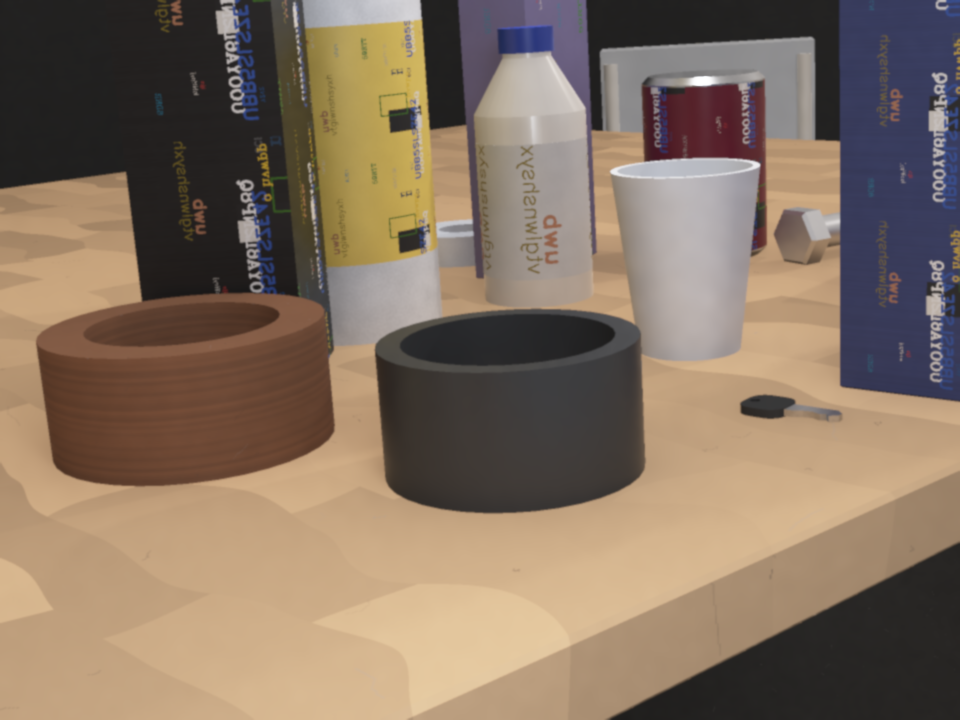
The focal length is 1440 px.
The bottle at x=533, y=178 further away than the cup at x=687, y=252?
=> Yes
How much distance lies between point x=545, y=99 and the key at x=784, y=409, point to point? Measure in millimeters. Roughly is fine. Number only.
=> 266
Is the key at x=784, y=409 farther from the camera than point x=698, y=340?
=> No
